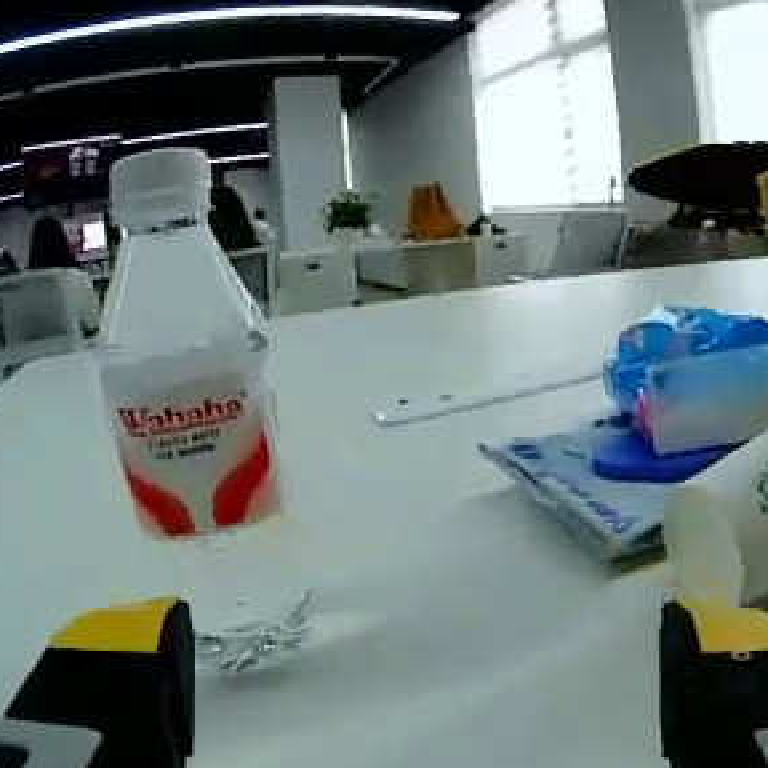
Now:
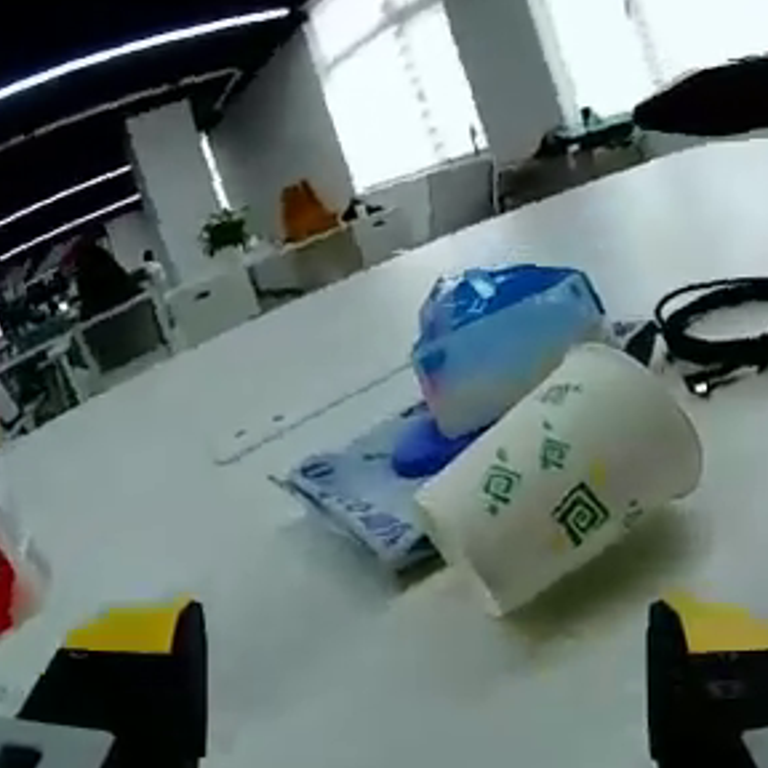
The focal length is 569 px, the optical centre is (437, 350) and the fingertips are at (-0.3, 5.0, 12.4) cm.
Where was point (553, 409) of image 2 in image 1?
out of view
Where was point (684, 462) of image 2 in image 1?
out of view
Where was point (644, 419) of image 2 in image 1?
out of view
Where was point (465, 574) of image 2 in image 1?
[695, 569]
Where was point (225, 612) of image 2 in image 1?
[416, 564]
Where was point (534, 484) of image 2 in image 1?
out of view
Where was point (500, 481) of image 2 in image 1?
out of view
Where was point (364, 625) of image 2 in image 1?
[575, 600]
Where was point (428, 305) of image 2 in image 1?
[639, 329]
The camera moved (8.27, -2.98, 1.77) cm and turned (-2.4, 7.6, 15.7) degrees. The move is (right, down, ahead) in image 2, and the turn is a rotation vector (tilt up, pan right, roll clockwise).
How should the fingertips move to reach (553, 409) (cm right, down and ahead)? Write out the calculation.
Same point in image 1: out of view, so can't triangulate
Estimated depth ≈ 18.4 cm
Right of the camera = (x - centre x) · depth / focal length = (553 - 437) · 18.4 / 569 = 3.8 cm
Down from the camera = (y - centre y) · depth / focal length = (409 - 350) · 18.4 / 569 = 1.9 cm
From the fingertips = (right, down, depth) - fingertips = (3.8, 1.9, 18.4) - (-0.3, 5.0, 12.4) = (4.1, -3.1, 6.0) cm
If I closed now, would that point be between the fingertips? no
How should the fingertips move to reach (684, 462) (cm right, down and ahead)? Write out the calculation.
Same point in image 1: out of view, so can't triangulate
Estimated depth ≈ 17.4 cm
Right of the camera ≈ 8.2 cm
Down from the camera ≈ 3.7 cm
From the fingertips = (right, down, depth) - fingertips = (8.2, 3.7, 17.4) - (-0.3, 5.0, 12.4) = (8.5, -1.3, 5.0) cm
If I closed now, would that point be between the fingertips? no
